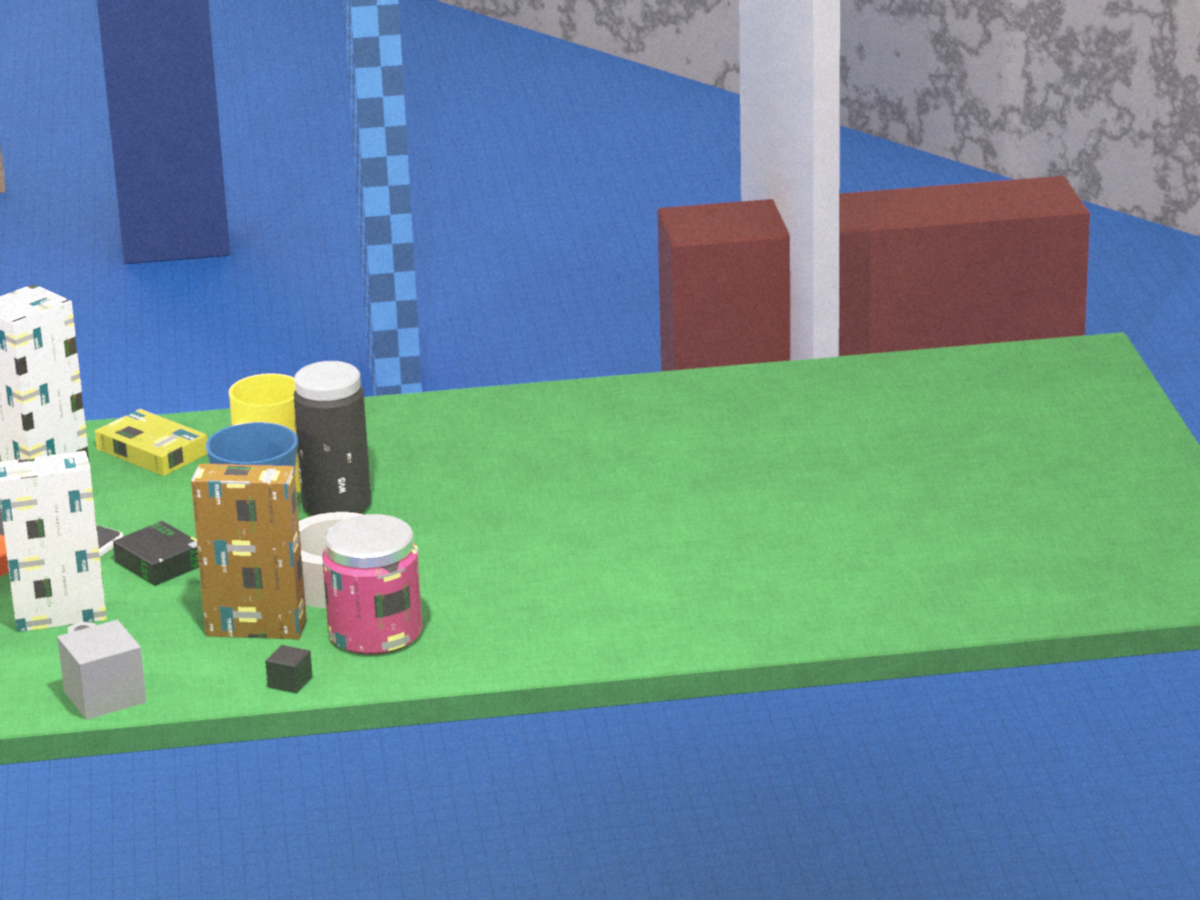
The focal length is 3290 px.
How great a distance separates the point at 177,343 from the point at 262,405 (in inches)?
74.69

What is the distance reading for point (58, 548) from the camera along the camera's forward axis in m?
3.070

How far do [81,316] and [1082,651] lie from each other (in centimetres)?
257.6

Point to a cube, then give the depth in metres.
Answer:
(102, 669), 2.941 metres

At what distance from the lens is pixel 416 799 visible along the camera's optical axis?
396.1cm

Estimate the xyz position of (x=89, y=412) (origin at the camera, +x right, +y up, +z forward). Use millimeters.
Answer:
(-766, 56, 4936)

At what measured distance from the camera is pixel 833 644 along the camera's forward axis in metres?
3.034

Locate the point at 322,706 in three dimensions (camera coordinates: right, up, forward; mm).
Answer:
(-250, -231, 2964)

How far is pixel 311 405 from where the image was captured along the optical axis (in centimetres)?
321.9

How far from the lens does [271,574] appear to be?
3041 millimetres

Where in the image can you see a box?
(249, 551)

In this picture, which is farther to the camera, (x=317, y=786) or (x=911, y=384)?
(x=317, y=786)

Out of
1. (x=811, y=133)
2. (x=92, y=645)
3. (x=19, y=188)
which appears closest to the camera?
(x=92, y=645)

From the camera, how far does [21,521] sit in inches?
120.03

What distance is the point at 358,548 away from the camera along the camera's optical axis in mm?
3004

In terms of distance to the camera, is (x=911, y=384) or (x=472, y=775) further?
(x=472, y=775)

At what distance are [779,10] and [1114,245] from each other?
3.401 ft

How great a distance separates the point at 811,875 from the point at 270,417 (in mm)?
927

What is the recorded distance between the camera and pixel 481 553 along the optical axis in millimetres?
3210
